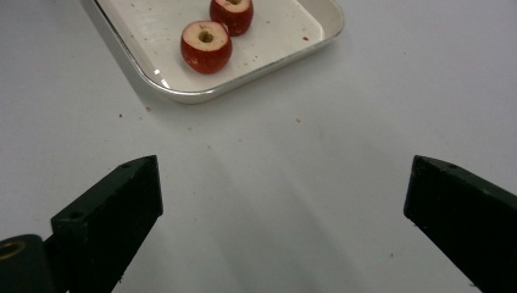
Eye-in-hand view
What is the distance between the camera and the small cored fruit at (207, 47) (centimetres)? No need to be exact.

15 centimetres

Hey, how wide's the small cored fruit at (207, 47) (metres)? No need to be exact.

0.03 metres

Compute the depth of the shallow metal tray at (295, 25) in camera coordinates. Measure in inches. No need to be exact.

8 inches

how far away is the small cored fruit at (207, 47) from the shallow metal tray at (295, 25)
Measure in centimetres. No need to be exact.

9 centimetres

